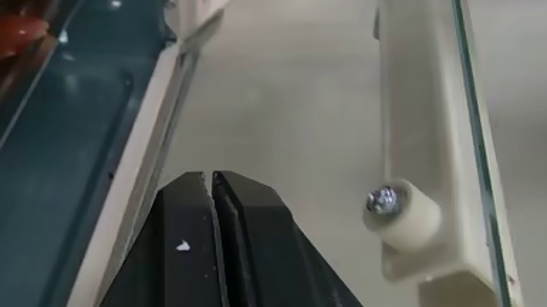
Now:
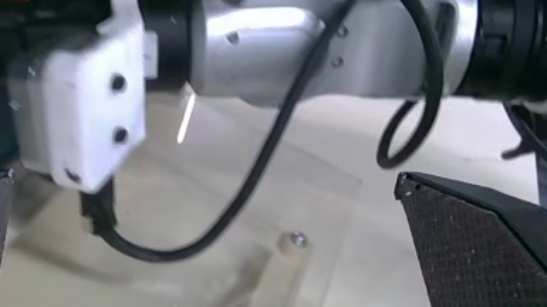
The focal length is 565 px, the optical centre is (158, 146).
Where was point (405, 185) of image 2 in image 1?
on the gripper
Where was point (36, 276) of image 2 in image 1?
out of view
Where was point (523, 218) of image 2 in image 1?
on the gripper
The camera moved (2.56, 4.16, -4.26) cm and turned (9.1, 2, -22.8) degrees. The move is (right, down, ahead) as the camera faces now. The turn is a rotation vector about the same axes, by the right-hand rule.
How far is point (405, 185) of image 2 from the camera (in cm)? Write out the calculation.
Same point in image 1: it moves with the camera, so can't triangulate
Depth by eye ≈ 10.4 cm
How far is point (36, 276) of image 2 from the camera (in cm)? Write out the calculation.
Same point in image 1: out of view, so can't triangulate
Depth by eye ≈ 26.5 cm
